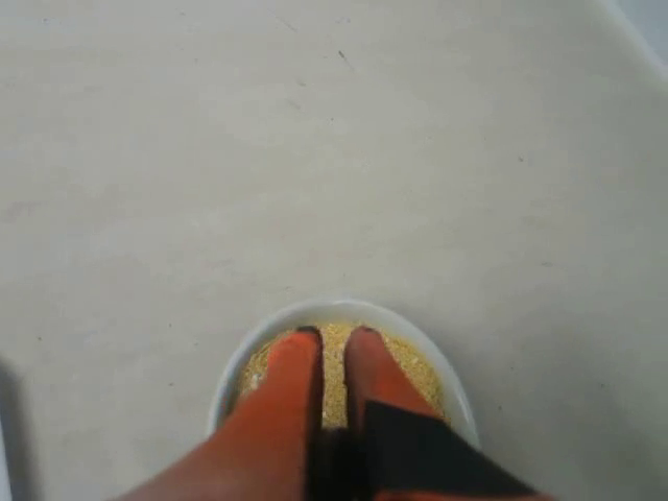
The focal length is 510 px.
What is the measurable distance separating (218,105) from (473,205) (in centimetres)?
20.4

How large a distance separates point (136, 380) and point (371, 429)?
20.8 cm

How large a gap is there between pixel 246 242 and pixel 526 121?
12.08 inches

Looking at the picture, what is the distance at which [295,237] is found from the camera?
0.327 m

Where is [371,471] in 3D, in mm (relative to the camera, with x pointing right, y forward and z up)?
(5, 66, -31)

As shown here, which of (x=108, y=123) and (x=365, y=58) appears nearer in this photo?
(x=108, y=123)

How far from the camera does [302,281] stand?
0.313 m

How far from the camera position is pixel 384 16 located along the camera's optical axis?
0.488 m

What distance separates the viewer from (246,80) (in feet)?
1.255

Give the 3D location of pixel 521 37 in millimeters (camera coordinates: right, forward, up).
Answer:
(203, 557, 204)

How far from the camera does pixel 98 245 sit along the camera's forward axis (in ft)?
0.918

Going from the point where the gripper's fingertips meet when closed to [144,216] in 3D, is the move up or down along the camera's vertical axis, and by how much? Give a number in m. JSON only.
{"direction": "up", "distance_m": 0.038}

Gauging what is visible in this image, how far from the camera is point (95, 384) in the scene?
0.246m

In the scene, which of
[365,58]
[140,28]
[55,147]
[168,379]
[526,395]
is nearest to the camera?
[168,379]

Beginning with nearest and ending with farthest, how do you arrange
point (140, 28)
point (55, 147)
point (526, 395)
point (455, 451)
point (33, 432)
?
1. point (455, 451)
2. point (33, 432)
3. point (55, 147)
4. point (526, 395)
5. point (140, 28)

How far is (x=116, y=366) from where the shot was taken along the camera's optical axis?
0.253 metres

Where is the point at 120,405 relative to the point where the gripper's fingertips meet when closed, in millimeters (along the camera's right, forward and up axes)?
(-102, 125, -52)

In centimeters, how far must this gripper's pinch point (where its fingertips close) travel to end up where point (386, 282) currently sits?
21.7

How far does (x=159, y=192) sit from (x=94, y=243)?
4.9 cm

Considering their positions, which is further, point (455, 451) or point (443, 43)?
point (443, 43)

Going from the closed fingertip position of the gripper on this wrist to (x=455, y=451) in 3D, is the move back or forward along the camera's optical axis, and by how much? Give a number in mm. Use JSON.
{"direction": "back", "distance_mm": 49}

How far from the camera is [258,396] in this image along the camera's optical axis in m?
0.086

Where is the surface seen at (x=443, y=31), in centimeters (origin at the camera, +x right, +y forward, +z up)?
(10.9, 51.0, 19.2)

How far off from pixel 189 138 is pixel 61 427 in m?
0.183

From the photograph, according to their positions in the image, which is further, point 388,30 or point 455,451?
point 388,30

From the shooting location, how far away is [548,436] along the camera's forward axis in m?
0.319

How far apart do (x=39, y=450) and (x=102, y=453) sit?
0.085 ft
